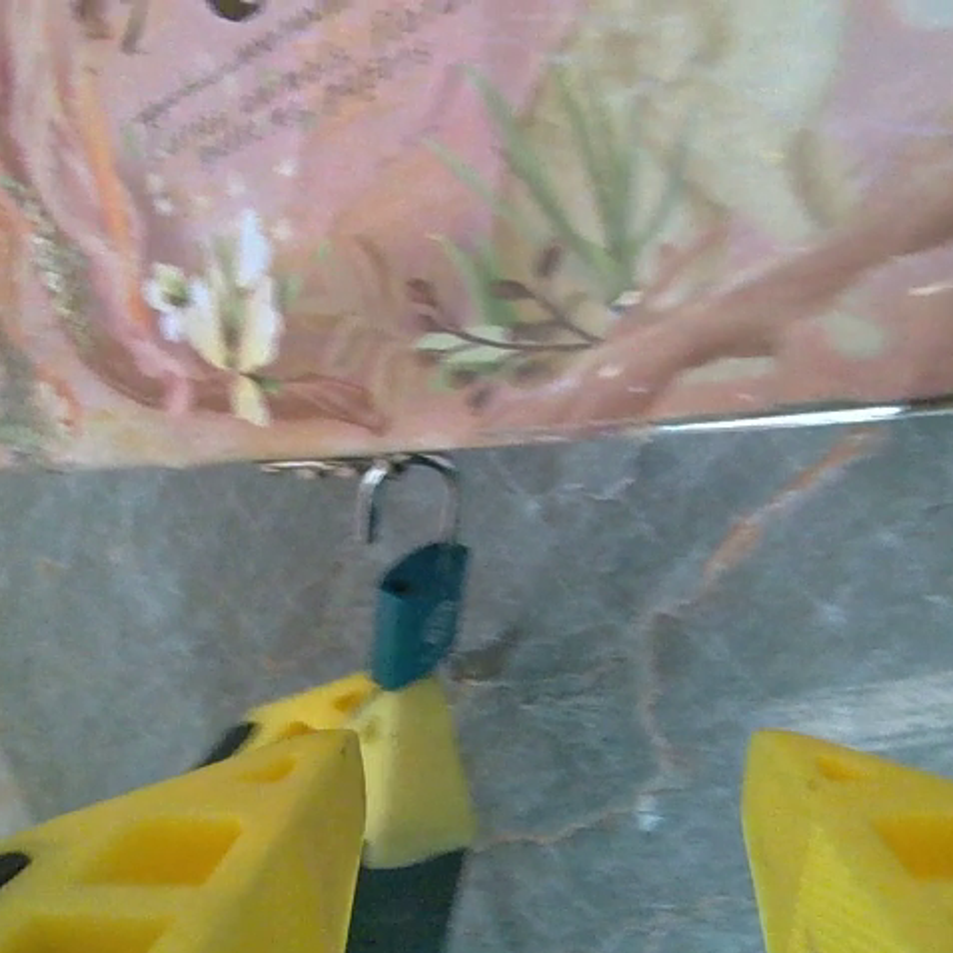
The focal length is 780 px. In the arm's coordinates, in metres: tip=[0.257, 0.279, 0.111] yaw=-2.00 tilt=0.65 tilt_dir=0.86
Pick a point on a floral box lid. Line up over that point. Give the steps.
Floral box lid: pixel (216, 228)
Spot straight below the gripper: (813, 538)
Gap right in the picture ~ -0.069 m
Gap up in the picture ~ 0.063 m
Picture right, in the arm's axes = (cos(yaw), sin(yaw)) = (cos(-2.00), sin(-2.00)) = (-0.416, -0.909)
Picture up, in the arm's axes = (-sin(yaw), cos(yaw)) = (0.909, -0.416)
Move = gap right * picture right + gap up * picture up = -0.069 * (-0.416, -0.909) + 0.063 * (0.909, -0.416) = (0.086, 0.037) m
Goal = tip + move = (0.257, 0.279) + (0.086, 0.037) = (0.343, 0.316) m
Distance to move = sqrt(0.086**2 + 0.037**2) = 0.094 m
Lined up before moving (within 0.02 m)? 0.094 >= 0.02, so no
